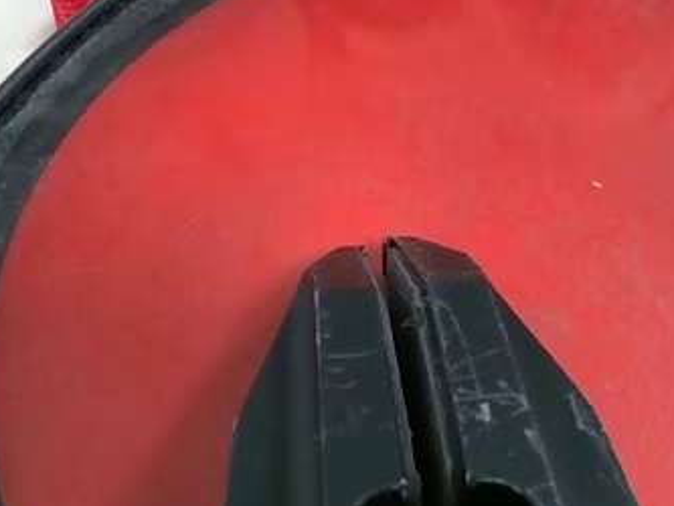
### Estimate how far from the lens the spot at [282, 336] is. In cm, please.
roughly 8.1 centimeters

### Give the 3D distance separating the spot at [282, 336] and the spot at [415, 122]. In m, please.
roughly 0.055 meters

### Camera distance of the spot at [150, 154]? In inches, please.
roughly 4.5 inches

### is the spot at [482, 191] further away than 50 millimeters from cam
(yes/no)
yes

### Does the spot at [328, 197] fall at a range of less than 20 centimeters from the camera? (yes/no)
yes

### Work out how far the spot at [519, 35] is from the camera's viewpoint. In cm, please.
roughly 13.5 centimeters

